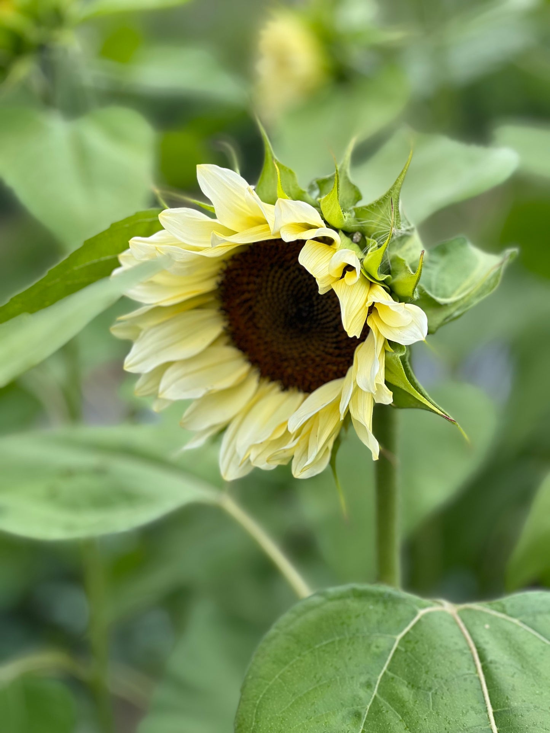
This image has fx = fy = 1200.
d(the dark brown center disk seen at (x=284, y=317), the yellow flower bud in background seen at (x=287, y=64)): 0.43 m
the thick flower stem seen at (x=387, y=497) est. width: 0.01 m
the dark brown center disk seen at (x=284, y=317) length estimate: 0.07 m
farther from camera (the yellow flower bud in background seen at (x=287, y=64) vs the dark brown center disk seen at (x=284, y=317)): the yellow flower bud in background
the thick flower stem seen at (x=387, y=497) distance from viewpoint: 0.53 m
